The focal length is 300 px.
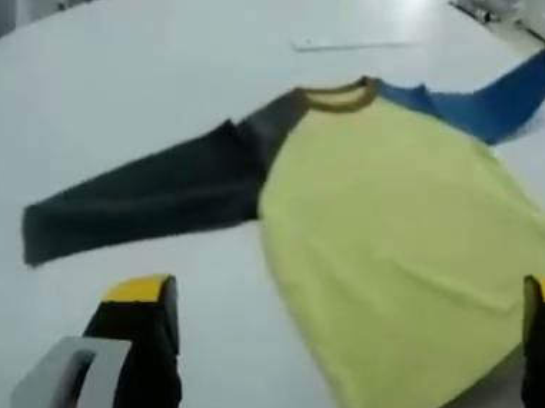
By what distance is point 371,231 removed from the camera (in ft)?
0.998

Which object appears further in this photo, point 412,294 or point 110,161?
point 110,161

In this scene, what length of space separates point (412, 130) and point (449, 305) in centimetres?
25.4

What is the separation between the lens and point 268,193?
0.329 m

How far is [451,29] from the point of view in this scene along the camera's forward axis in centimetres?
66.0

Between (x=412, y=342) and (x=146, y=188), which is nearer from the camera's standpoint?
(x=412, y=342)

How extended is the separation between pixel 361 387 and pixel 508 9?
3.831m

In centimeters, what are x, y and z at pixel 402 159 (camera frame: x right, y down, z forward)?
(16.6, -5.5, 36.0)

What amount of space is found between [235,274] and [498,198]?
1.099 feet

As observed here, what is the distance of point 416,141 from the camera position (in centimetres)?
37.8

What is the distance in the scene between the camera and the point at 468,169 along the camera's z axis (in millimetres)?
347

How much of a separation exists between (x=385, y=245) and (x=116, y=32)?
73.1 centimetres

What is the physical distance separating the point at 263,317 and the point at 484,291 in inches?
8.80

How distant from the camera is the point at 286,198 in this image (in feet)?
1.072

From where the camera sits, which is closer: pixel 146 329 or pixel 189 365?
pixel 146 329

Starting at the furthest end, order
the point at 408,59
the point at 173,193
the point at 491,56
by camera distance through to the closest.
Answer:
the point at 491,56, the point at 408,59, the point at 173,193

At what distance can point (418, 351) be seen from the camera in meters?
0.229

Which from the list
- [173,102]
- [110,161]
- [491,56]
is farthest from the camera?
[491,56]

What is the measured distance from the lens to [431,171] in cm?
34.7

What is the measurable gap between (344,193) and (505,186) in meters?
0.235

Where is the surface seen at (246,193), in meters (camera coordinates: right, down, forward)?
(-0.028, -0.010, 0.328)

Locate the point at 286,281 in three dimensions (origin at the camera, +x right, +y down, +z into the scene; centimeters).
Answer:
(1.1, 7.2, 27.6)

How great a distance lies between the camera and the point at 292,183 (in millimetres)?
337
